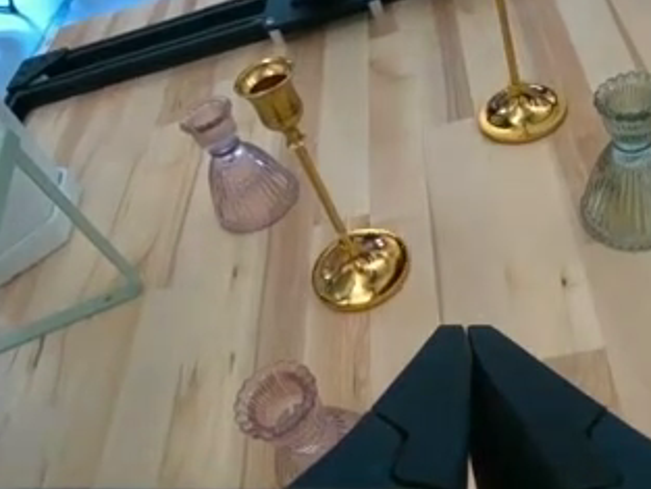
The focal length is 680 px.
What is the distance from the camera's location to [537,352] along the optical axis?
1.255 ft

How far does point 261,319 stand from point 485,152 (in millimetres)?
212

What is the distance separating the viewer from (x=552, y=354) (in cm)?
37.8

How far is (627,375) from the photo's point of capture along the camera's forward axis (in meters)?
0.35

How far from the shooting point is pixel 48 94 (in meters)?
0.84

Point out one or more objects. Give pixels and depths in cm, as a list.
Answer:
- tall gold metal holder (360, 271): 46.0 cm

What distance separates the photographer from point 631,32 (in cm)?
54.9

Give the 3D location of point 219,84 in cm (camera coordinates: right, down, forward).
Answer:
(-11.0, -17.0, 73.5)

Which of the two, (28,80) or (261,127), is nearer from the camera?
(261,127)

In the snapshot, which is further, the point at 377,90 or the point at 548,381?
the point at 377,90

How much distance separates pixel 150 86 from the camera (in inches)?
30.92

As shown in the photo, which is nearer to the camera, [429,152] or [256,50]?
[429,152]

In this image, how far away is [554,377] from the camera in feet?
0.27

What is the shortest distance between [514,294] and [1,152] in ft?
1.06

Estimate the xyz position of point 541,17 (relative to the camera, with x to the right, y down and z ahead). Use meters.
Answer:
(0.203, -0.213, 0.611)

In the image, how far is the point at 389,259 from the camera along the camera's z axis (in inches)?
18.17

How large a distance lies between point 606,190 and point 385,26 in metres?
0.37

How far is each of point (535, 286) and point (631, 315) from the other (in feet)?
0.20
